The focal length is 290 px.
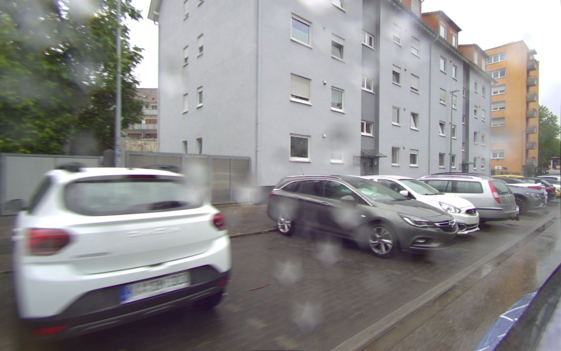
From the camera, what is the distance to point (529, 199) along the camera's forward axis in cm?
1123

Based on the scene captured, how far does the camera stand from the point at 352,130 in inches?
658

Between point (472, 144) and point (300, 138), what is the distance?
2491 cm

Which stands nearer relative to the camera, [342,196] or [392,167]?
[342,196]

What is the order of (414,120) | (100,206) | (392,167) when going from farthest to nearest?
(414,120), (392,167), (100,206)

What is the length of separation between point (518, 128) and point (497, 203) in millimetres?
54669

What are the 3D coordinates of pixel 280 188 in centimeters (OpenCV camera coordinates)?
(11, 41, 774)

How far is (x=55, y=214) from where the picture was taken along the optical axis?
2207mm

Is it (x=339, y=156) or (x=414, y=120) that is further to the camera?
(x=414, y=120)

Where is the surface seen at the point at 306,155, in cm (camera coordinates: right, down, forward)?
(152, -82, 1473)

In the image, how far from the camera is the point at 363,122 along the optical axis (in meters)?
19.6

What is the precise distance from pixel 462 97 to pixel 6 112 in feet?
110

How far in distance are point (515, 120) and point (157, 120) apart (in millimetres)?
57166

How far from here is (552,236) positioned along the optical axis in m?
7.14

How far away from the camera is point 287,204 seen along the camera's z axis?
23.9 ft

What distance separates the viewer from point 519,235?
728 centimetres

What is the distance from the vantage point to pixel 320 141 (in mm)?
14921

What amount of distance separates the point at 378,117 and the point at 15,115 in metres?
17.6

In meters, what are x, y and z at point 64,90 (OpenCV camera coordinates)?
(-5.95, -2.19, 8.13)

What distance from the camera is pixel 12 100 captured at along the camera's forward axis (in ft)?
23.5

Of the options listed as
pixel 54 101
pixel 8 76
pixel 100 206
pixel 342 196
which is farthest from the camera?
pixel 54 101

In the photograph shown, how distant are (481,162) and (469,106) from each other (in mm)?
6578

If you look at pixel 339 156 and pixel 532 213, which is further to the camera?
pixel 339 156
